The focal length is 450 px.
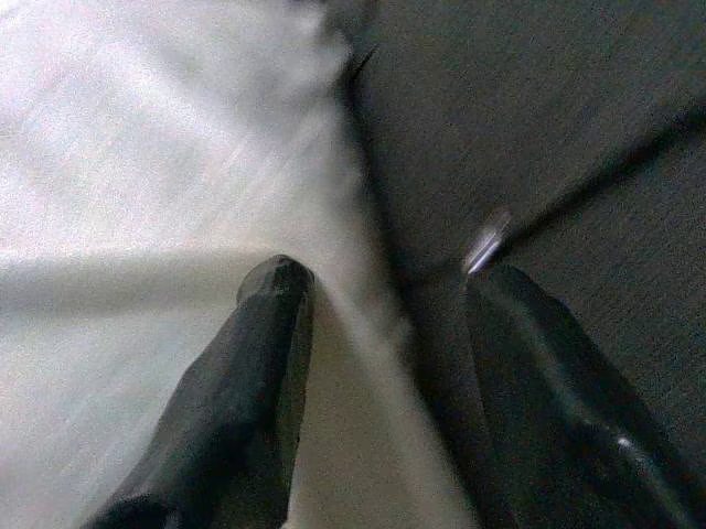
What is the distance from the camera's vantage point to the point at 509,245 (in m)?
0.14

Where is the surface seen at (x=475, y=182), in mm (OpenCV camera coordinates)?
(45, -29, 165)

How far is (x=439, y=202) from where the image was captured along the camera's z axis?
184 millimetres

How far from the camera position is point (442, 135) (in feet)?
0.62

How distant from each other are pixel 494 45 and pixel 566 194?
0.228 ft

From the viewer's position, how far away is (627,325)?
106 millimetres

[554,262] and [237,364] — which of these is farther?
[554,262]

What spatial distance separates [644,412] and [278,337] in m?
0.05

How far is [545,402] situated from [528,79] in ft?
0.37

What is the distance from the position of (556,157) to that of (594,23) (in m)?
0.04

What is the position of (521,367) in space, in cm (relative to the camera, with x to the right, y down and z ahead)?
(2.7, 1.7, 7.2)

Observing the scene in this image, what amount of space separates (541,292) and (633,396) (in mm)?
26

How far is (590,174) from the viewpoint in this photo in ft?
0.38

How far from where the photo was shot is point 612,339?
0.11 meters

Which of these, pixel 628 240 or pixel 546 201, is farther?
pixel 546 201

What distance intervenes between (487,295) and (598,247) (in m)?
0.05

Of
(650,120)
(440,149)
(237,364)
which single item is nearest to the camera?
(237,364)

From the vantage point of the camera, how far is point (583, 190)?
0.391 ft

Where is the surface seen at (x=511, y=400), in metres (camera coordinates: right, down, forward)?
(0.027, 0.024, 0.076)

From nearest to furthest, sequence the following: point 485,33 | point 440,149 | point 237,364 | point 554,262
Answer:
point 237,364 → point 554,262 → point 485,33 → point 440,149

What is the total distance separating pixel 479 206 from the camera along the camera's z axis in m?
0.16

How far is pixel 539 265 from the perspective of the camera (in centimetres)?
13.3

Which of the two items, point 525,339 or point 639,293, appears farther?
point 639,293
